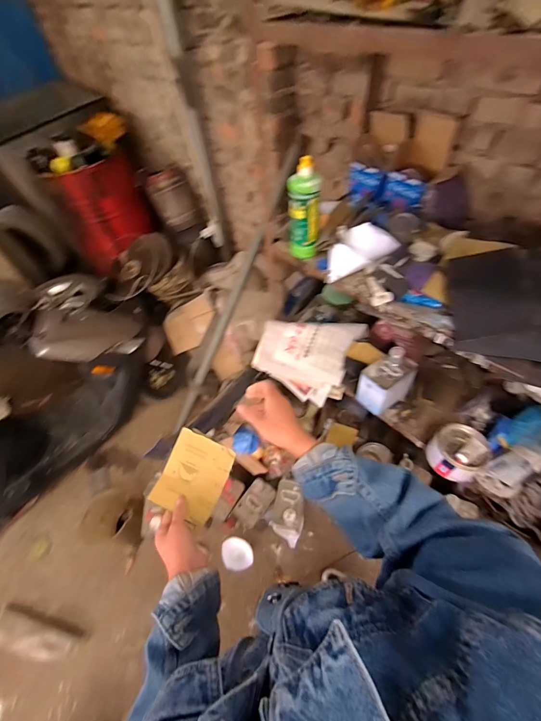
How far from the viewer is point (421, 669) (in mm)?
196

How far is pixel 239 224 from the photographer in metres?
1.80

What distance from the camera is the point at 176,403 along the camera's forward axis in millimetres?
1825

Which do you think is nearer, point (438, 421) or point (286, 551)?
point (438, 421)

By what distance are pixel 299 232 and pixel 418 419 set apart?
763mm

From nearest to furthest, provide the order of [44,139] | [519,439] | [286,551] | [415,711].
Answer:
[415,711], [519,439], [286,551], [44,139]

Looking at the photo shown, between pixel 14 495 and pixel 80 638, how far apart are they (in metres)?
0.62

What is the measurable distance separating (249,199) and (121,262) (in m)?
0.99

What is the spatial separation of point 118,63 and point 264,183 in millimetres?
1386

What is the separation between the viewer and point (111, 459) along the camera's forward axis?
167.5 cm

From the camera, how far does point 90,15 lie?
1.83m

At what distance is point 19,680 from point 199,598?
1.42m

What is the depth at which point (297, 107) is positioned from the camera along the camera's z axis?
3.983 ft

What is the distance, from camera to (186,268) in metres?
2.04

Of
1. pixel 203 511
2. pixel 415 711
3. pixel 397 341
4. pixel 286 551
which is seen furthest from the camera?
pixel 286 551

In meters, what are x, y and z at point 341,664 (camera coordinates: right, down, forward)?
(0.042, 0.181, 0.190)

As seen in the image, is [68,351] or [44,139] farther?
[44,139]

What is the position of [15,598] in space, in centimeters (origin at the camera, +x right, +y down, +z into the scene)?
(-107.7, 100.2, 134.5)

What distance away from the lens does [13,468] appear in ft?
4.45

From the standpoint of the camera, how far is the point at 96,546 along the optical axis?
1.43 m

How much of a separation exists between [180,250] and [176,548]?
1865mm

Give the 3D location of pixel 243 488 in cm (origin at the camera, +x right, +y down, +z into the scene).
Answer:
(-11.1, 53.0, 132.3)
